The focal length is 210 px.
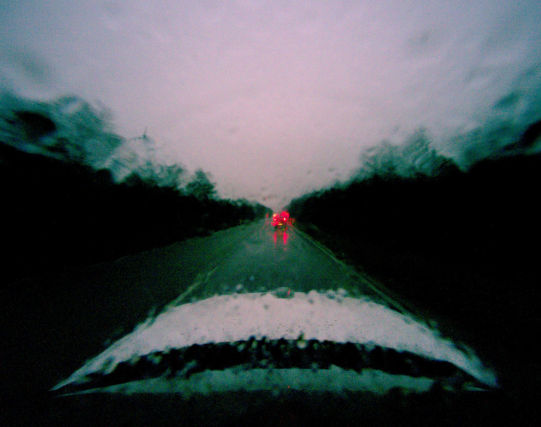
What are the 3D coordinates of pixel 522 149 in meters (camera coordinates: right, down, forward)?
(9.63, -2.42, 7.72)

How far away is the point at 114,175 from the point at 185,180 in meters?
13.1

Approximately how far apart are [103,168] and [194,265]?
1160cm

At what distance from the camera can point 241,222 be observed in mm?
36785

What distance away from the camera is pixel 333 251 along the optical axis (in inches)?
344

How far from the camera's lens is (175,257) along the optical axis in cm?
787

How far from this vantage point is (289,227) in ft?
78.2

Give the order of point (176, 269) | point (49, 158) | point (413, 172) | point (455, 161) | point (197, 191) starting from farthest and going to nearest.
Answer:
1. point (197, 191)
2. point (413, 172)
3. point (455, 161)
4. point (49, 158)
5. point (176, 269)

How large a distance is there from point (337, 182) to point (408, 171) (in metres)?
12.1

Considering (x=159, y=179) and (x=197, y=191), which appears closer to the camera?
(x=159, y=179)

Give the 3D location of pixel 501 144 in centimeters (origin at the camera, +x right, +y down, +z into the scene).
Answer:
(913, -271, 802)

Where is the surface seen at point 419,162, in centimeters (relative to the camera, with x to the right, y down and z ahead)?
(1395, -472, 1911)

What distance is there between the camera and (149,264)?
6578 mm

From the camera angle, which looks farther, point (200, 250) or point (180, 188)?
point (180, 188)

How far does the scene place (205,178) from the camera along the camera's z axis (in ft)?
129

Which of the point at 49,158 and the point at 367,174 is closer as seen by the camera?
the point at 49,158

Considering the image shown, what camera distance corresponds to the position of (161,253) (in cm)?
852

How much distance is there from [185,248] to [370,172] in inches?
671

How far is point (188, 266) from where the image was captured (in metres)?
6.32

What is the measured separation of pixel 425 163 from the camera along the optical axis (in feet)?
61.0

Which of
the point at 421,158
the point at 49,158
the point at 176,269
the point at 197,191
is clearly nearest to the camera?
the point at 176,269

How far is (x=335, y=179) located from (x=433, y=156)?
41.2 feet

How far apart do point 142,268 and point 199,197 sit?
27181 millimetres
